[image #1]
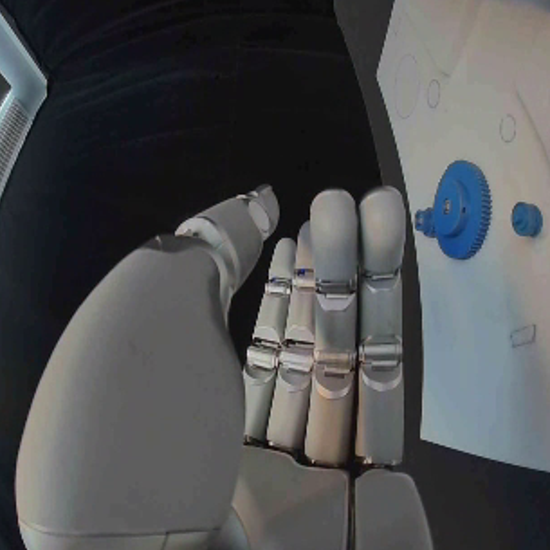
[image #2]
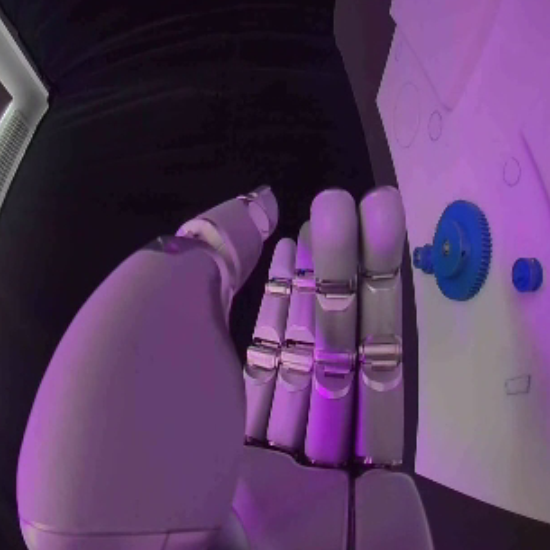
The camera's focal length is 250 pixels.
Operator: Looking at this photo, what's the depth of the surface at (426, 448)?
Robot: 19.1 cm.
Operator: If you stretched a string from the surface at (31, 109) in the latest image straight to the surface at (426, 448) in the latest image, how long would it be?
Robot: Straight line: 197.4 cm.
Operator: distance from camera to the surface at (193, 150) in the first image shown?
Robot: Depth: 68.7 cm.
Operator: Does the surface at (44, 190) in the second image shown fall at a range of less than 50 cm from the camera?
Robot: no
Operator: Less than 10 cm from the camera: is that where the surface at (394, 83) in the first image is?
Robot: no
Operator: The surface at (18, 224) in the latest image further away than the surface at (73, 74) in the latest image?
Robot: no
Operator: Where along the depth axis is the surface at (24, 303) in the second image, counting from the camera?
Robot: Around 63.6 cm.
